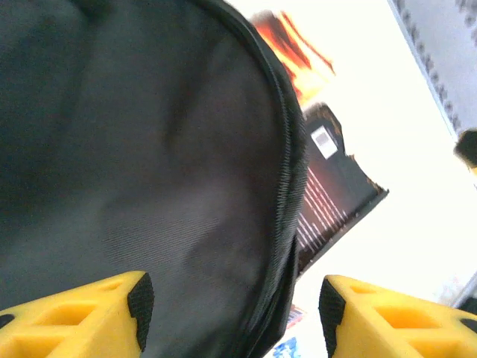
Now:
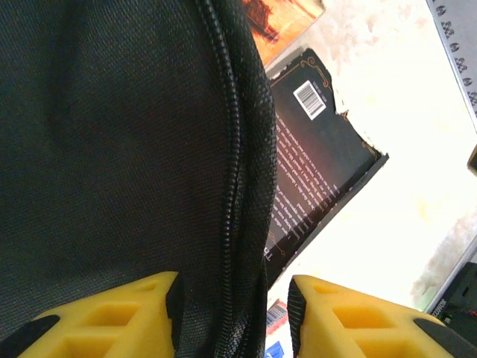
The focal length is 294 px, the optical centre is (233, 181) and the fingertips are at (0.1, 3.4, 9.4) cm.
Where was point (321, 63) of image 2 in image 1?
[334, 116]
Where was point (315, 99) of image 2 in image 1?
[329, 143]
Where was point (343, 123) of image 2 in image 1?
[351, 163]
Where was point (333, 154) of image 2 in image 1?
[343, 187]
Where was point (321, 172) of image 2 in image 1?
[333, 200]
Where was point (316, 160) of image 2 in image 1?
[329, 190]
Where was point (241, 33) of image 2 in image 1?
[291, 96]
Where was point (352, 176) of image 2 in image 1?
[358, 205]
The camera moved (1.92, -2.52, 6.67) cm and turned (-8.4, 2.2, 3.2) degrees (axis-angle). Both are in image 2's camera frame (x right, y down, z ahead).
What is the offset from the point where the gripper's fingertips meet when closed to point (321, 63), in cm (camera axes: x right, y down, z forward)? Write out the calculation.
Same point in image 1: (334, 116)
Lens distortion: small
With the camera's turn undone = (334, 116) rotated by (8.4, -2.2, -3.2) degrees = (321, 65)
Shift in y = 65 - 63 = 2 px, too small to triangulate
Depth by eye ≈ 27.9 cm
Right of the camera = (x - centre x) * depth / focal length = (321 - 233) * 27.9 / 294 = 8.4 cm
Down from the camera = (y - centre y) * depth / focal length = (63 - 181) * 27.9 / 294 = -11.2 cm
Offset = (right, down, depth) - fingertips = (8.4, -11.2, 27.9) - (0.1, 3.4, 9.4) = (8.3, -14.6, 18.5) cm
Would the fingertips close on that exact spot? no
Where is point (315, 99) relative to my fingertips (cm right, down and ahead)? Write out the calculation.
Same point in image 1: (329, 143)
Lens distortion: small
With the camera's turn undone = (329, 143) rotated by (8.4, -2.2, -3.2) degrees = (316, 94)
Shift in y = 94 - 99 = -5 px, too small to triangulate
Depth by eye ≈ 27.2 cm
Right of the camera = (x - centre x) * depth / focal length = (315 - 233) * 27.2 / 294 = 7.6 cm
Down from the camera = (y - centre y) * depth / focal length = (99 - 181) * 27.2 / 294 = -7.6 cm
Offset = (right, down, depth) - fingertips = (7.6, -7.6, 27.2) - (0.1, 3.4, 9.4) = (7.5, -11.0, 17.8) cm
Would the fingertips close on that exact spot? no
